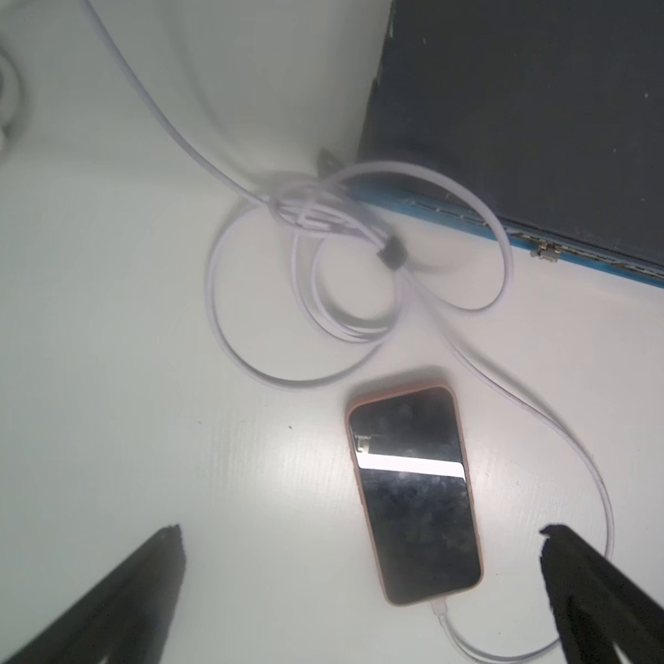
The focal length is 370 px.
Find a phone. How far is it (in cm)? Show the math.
Pixel: (404, 432)
Opposite edges: (396, 389), (437, 596)
Span in the image = √((437 - 396)² + (596 - 389)²) = 211 px
Actual span ≈ 14.8 cm
Distance = focal length × actual span / span in the image = 370 × 14.8 / 211 = 26.0 cm
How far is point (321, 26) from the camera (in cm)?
20.6
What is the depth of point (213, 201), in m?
0.218
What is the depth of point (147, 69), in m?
0.204
